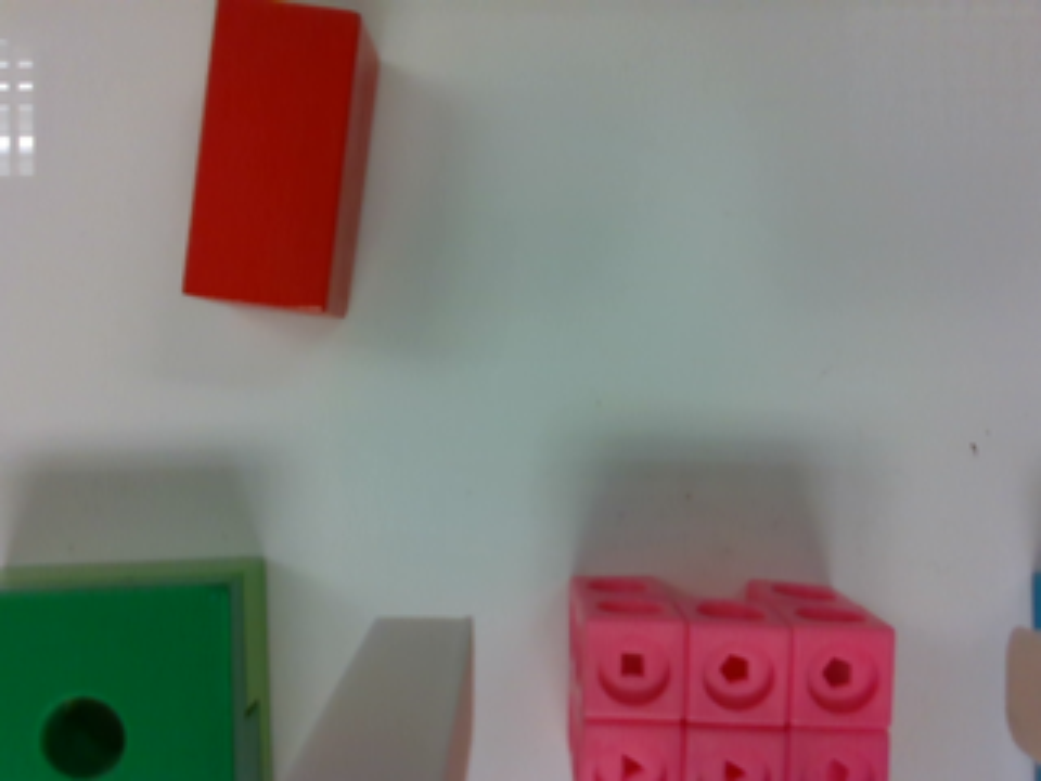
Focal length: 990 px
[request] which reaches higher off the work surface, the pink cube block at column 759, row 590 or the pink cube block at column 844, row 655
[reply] The pink cube block at column 844, row 655
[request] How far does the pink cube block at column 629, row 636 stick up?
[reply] 40 mm
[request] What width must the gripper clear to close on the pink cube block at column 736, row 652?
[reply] 19 mm
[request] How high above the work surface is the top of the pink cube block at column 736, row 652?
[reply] 40 mm
